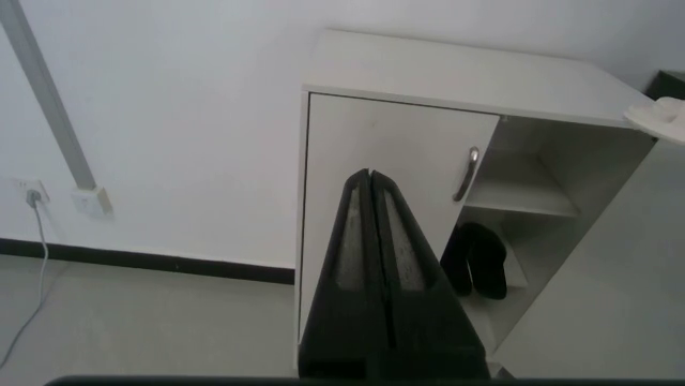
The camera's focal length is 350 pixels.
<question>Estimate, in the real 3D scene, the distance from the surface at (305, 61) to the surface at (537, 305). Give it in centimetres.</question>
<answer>65.4</answer>
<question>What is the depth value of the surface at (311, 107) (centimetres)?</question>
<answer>42.8</answer>
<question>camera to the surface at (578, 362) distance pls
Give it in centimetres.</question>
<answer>67.3</answer>
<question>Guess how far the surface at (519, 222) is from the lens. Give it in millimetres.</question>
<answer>810</answer>
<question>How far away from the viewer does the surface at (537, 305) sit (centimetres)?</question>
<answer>68.3</answer>
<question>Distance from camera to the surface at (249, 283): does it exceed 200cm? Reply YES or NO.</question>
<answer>NO.</answer>
